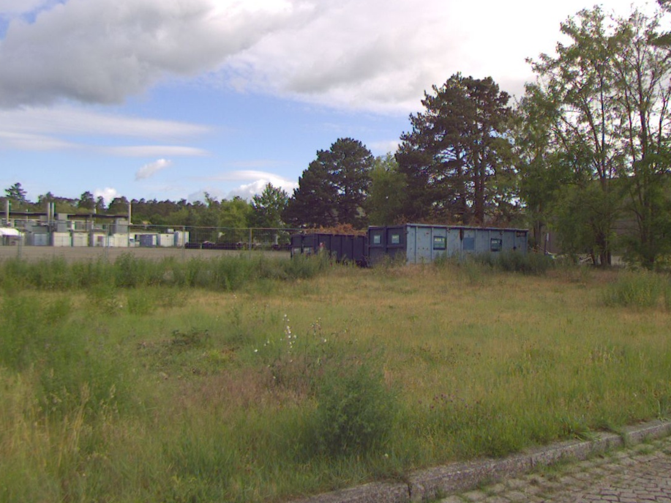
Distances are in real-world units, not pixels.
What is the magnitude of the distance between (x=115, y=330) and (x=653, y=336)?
745cm

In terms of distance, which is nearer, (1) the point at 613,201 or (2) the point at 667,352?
(2) the point at 667,352

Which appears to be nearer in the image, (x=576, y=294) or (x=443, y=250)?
(x=576, y=294)

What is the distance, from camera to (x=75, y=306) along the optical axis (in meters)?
11.5

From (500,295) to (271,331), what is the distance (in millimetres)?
7687

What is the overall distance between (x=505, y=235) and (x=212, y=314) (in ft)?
55.8

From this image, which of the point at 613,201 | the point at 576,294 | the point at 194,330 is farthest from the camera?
the point at 613,201

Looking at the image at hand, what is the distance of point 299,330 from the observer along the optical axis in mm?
9072

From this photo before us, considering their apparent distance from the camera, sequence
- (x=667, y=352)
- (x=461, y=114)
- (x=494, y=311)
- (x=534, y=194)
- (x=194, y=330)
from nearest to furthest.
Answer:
(x=667, y=352), (x=194, y=330), (x=494, y=311), (x=534, y=194), (x=461, y=114)

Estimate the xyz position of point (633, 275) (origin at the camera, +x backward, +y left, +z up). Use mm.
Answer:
(-13413, -6758, -523)

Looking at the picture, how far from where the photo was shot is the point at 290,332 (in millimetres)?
8294

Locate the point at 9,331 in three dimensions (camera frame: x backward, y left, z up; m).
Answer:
(-7.40, 3.89, -0.92)

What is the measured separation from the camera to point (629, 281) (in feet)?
44.2

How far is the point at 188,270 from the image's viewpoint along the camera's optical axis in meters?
16.0

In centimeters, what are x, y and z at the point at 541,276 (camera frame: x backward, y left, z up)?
(-1862, -644, -77)

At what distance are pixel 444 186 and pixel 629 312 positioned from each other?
46.4 m

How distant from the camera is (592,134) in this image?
23.4 metres

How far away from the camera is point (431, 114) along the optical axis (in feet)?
198

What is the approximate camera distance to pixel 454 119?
6099cm

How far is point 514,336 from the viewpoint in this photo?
8.80 meters

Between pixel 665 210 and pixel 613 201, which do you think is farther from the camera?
pixel 665 210

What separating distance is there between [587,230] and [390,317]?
14.0 meters

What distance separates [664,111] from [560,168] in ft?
19.9
